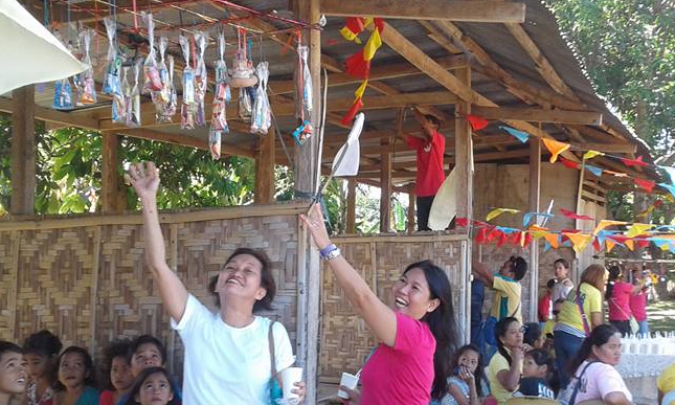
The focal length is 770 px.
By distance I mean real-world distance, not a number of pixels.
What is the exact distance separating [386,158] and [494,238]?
1701 millimetres

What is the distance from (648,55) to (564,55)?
916 cm

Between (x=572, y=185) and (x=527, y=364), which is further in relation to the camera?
(x=572, y=185)

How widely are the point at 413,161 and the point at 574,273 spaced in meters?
3.30

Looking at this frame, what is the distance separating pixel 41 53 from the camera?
6.20 ft

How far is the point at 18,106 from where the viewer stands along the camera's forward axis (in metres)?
5.22

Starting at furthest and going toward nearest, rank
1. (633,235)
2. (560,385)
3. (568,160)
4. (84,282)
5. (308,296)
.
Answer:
(568,160) → (633,235) → (560,385) → (84,282) → (308,296)

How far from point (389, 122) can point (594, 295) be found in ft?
11.2

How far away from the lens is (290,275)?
397 centimetres

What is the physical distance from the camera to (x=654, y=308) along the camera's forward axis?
23045 millimetres

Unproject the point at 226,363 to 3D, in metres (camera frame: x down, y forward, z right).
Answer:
(0.59, 2.82, -0.40)

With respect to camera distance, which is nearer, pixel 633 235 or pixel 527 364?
pixel 527 364

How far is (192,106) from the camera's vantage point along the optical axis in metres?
3.58

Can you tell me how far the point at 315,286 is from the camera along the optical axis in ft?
13.2

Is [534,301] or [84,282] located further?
[534,301]

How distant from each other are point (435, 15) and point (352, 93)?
12.4 feet

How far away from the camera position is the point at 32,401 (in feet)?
15.3

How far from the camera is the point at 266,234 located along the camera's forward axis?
4.07 metres

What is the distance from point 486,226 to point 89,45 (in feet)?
19.9

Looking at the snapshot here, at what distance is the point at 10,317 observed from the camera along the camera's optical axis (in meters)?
4.94

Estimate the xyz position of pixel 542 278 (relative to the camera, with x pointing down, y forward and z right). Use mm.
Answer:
(1113, 11008, 2991)

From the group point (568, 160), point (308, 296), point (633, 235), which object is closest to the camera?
point (308, 296)

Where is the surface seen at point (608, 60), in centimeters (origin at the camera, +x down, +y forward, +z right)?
(-275, 1457, 523)
